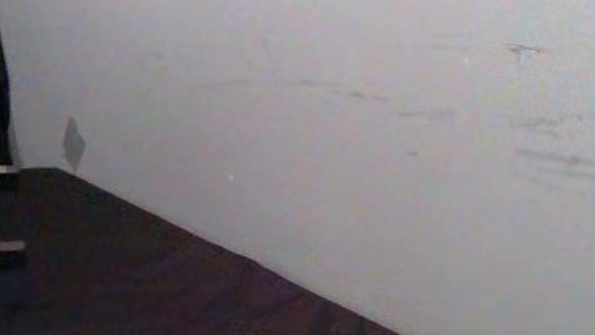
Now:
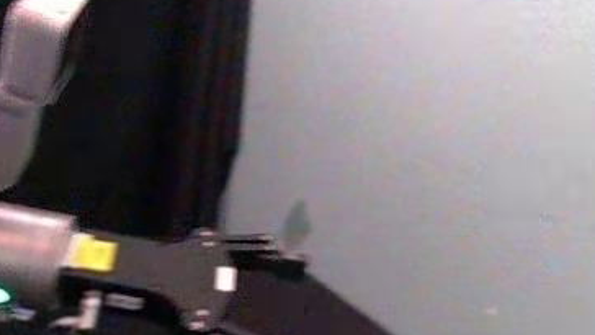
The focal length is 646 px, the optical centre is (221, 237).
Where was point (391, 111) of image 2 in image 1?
[117, 13]
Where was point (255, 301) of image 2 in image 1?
[40, 222]
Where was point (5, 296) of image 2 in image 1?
out of view
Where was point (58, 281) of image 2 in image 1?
out of view
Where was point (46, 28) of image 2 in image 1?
out of view
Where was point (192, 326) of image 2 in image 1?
out of view
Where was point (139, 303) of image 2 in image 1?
out of view
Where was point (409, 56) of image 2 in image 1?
out of view
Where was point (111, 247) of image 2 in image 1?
out of view
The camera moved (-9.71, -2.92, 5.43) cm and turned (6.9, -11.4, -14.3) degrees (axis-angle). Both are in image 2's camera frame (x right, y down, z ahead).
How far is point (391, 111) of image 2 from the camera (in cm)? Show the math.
Same point in image 1: (117, 13)
Lens distortion: small
With the camera's turn undone = (117, 13) rotated by (-6.9, 11.4, 14.3) degrees = (293, 95)
Parallax in x = 293 - 391 = -98 px
Pixels from centre = 293 - 221 = 72 px
Depth = (focal length · move right - pixels from centre · move ahead) / parallax = (646 · (-9.71) - 72 · 5.43) / (-98) = (-6272.66 - 390.96) / (-98) = -6663.62 / (-98) = 68.0 cm
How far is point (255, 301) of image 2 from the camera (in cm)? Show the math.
Same point in image 1: (40, 222)
Lens distortion: small
With the camera's turn undone = (40, 222) rotated by (-6.9, 11.4, 14.3) degrees = (171, 271)
Parallax in x = 171 - 255 = -84 px
Pixels from centre = 171 - 221 = -50 px
Depth = (focal length · move right - pixels from centre · move ahead) / parallax = (646 · (-9.71) - (-50) · 5.43) / (-84) = (-6272.66 - (-271.5)) / (-84) = -6001.16 / (-84) = 71.4 cm
